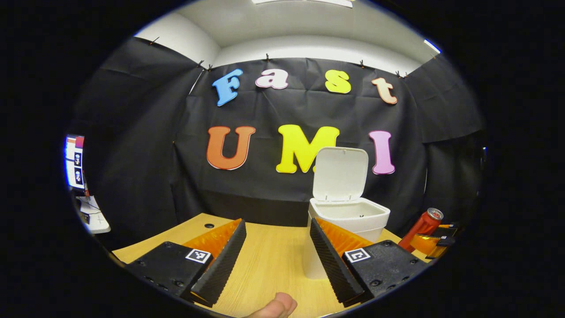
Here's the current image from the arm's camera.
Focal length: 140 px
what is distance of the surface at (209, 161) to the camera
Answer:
Around 78.0 centimeters
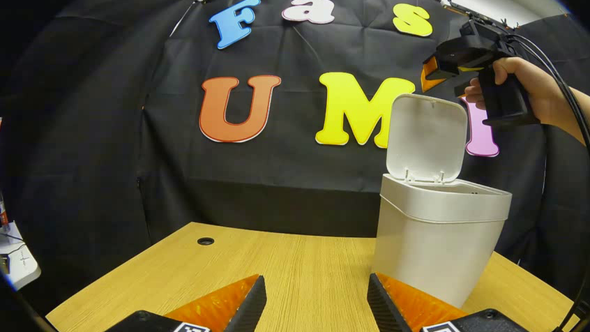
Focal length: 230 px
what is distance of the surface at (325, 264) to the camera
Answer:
Around 50.6 centimeters
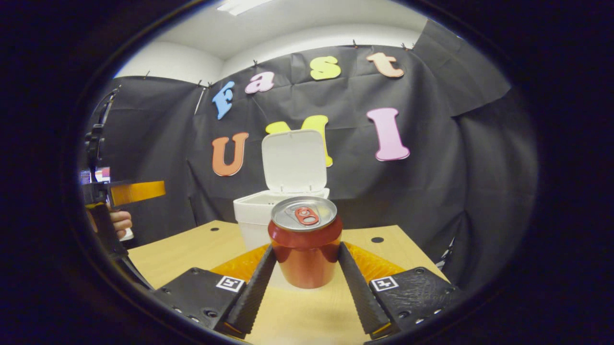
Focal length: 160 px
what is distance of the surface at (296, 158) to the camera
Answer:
Around 44.5 centimeters
